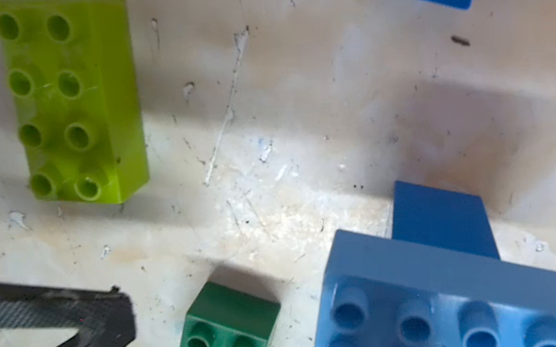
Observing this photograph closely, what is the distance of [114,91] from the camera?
6.49 inches

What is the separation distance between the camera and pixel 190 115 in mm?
176

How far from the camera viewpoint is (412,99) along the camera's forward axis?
0.151 m

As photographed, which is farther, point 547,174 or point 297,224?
point 297,224

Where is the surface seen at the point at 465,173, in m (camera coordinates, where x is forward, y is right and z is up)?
(0.155, 0.066, 0.000)

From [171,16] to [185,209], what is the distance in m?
0.068

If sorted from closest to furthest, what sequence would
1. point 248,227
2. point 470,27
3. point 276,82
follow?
point 470,27
point 276,82
point 248,227

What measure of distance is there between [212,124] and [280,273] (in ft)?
0.201

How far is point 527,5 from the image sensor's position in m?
0.130

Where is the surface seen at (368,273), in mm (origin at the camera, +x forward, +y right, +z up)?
(115, 23, -23)

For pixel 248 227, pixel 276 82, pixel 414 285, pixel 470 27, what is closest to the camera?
pixel 414 285

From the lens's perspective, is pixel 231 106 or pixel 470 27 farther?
pixel 231 106

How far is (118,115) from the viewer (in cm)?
16.8

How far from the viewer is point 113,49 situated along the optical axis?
0.536 feet

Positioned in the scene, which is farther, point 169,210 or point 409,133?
point 169,210

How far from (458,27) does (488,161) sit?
0.045 meters

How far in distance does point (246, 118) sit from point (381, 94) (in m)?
0.049

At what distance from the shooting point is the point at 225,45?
0.535 ft

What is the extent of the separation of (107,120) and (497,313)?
0.130 metres

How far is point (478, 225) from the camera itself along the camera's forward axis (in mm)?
141

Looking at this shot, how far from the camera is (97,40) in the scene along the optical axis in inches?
6.12

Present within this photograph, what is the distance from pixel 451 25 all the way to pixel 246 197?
0.095 m

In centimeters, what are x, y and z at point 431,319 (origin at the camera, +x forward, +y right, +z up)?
(11.0, 3.8, -3.3)
